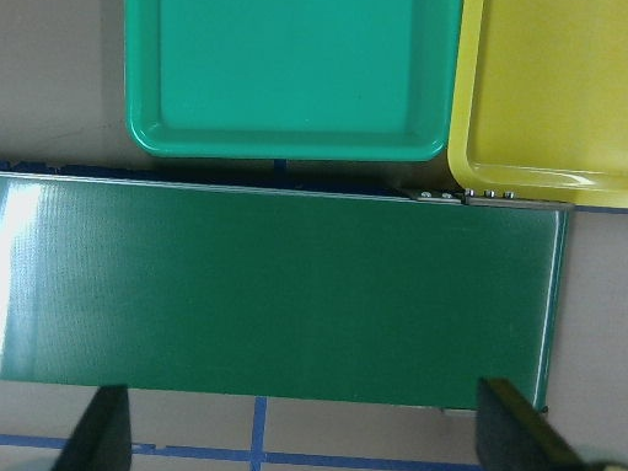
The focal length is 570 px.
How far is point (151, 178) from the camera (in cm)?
43.9
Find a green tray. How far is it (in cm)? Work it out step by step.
Position in the image: (294, 16)
Endpoints: (125, 27), (457, 27)
Size in pixels = 457 - 125 = 332 px
Physical size ≈ 24.9 cm
Depth = focal length × physical size / size in pixels = 570 × 24.9 / 332 = 42.8 cm
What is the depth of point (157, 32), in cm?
45.1
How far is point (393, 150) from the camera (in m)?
0.442
